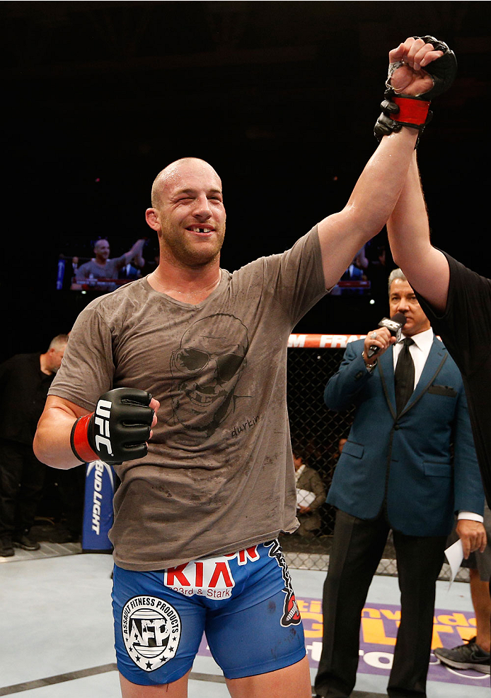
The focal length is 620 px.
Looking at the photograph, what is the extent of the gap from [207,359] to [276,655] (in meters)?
0.64

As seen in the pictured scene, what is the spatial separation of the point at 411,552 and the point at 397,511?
0.54 ft

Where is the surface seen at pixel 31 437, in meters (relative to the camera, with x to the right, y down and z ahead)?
(-1.59, 0.66, 4.57)

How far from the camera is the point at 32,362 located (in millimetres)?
4695

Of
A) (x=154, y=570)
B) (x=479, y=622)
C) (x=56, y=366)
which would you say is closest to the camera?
(x=154, y=570)

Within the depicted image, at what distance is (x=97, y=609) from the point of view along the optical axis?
330 centimetres

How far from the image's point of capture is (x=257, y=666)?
1.28 metres

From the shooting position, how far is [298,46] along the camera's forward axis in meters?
5.81

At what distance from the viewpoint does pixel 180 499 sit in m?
1.32

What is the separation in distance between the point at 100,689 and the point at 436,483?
1.52 meters

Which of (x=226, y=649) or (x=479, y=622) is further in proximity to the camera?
(x=479, y=622)

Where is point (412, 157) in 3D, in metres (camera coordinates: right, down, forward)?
(0.36, -0.41, 1.33)

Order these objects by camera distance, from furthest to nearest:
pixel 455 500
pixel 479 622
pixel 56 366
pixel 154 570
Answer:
pixel 56 366 → pixel 479 622 → pixel 455 500 → pixel 154 570

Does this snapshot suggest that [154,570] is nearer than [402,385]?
Yes

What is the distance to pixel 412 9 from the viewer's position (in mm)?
5211

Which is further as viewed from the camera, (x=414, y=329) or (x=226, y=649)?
(x=414, y=329)

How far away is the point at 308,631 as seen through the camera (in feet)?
9.59

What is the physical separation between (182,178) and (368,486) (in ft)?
4.64

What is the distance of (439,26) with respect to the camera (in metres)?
5.36

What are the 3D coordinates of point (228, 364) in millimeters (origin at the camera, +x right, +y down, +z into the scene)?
(-37, 34, 1361)

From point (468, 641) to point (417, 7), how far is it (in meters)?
4.87

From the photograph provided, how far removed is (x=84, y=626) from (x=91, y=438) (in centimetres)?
233

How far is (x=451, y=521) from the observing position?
2.33 m
